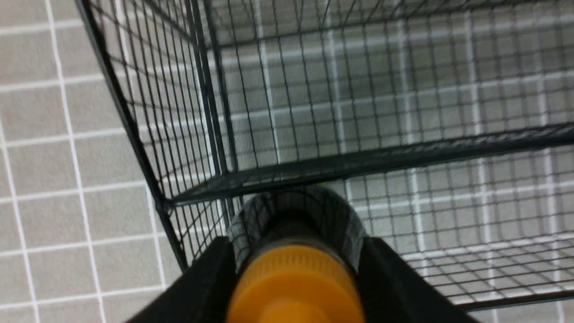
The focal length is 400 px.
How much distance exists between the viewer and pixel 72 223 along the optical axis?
0.292 metres

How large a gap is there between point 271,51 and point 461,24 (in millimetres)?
133

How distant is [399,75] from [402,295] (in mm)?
228

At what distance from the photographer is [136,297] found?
29.7 centimetres

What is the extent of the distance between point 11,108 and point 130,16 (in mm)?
106

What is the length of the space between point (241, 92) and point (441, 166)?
0.499 feet

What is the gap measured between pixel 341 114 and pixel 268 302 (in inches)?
8.67

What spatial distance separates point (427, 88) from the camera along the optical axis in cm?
28.7

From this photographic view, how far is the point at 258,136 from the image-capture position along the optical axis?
0.287 metres

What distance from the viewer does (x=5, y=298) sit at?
296 mm

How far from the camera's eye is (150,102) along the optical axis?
285mm

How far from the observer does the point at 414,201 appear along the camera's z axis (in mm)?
293

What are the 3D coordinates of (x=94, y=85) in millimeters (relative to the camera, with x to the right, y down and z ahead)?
(-136, -57, 285)

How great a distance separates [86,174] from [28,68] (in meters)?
0.084

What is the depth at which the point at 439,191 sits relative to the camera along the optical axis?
0.292 metres

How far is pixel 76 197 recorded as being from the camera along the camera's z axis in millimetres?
291

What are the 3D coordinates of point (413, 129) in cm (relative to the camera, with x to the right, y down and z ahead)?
(8.9, -2.6, 28.8)

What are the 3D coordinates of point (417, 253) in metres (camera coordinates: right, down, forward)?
(0.093, 0.063, 0.295)
